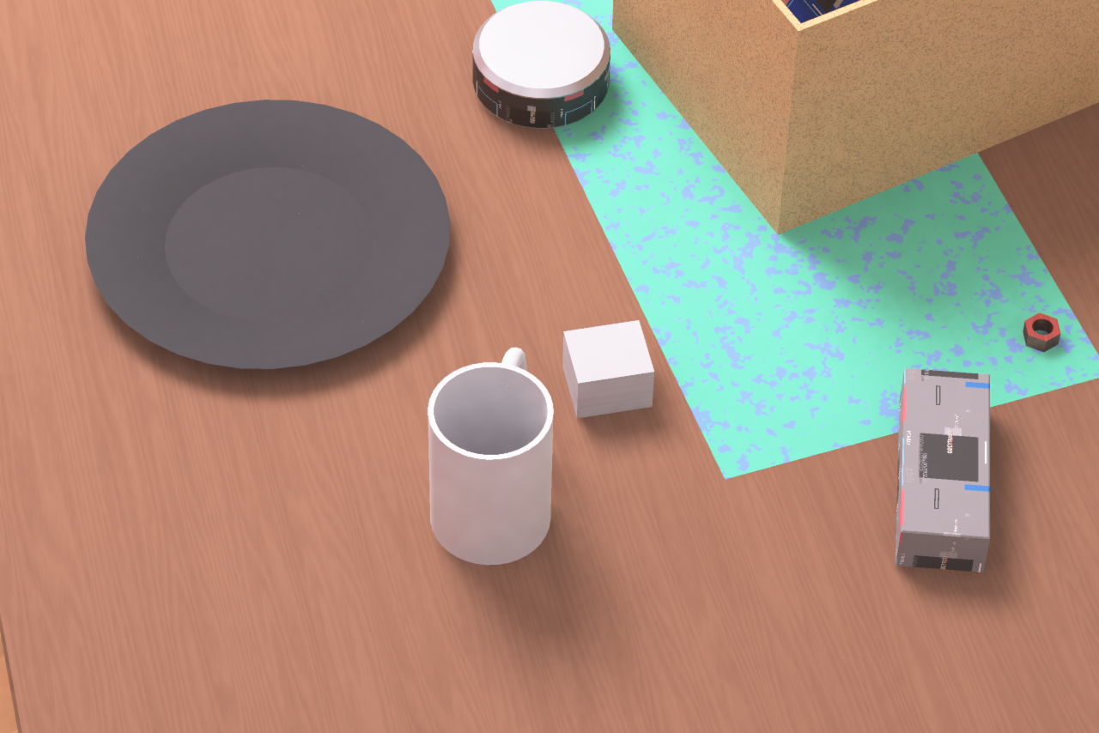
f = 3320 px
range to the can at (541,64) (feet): 6.7
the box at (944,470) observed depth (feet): 6.0
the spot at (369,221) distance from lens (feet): 6.5
